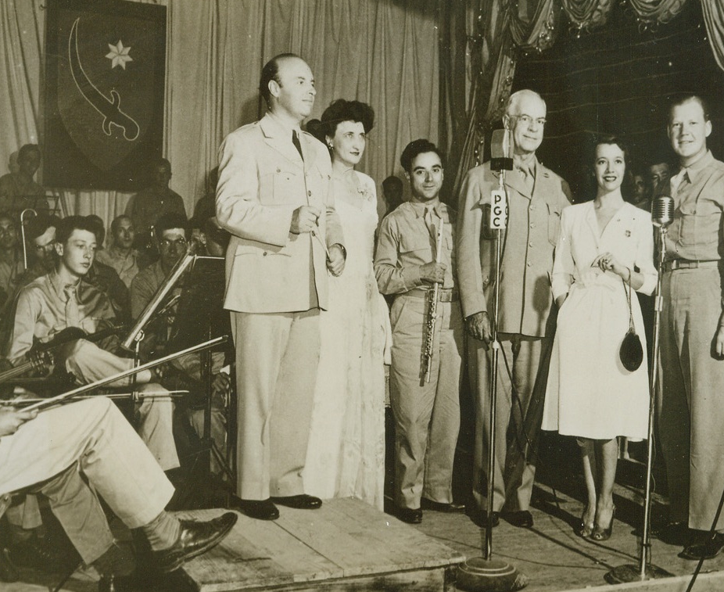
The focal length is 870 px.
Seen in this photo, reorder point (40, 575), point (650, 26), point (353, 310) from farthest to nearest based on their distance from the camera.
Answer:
point (650, 26) > point (353, 310) > point (40, 575)

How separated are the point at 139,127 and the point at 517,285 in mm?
2667

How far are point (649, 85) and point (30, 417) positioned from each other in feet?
11.9

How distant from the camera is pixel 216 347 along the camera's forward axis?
4.18 meters

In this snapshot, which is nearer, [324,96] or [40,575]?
[40,575]

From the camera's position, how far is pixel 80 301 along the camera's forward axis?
410 centimetres

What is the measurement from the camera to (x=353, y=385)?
163 inches

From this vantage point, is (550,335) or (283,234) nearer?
(283,234)

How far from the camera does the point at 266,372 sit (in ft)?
11.7

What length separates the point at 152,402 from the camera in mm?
4108

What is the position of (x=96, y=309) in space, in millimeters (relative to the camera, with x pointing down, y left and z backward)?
(61, 1252, -4154)

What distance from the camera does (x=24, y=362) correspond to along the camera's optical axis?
360 centimetres

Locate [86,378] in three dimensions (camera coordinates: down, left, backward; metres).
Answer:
(0.35, 1.18, -3.78)

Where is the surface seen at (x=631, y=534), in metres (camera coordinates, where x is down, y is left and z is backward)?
(1.09, -1.24, -4.02)

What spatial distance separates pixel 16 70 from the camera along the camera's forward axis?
5.89 m

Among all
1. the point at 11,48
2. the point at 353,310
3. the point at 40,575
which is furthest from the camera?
the point at 11,48

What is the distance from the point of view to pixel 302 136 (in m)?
3.75

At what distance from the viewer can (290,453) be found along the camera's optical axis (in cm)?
369

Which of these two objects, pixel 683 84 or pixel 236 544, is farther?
pixel 683 84

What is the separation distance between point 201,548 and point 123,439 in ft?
1.59

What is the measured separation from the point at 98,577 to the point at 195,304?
4.85 feet

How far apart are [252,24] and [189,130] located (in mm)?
969

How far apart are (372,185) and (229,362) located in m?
1.14
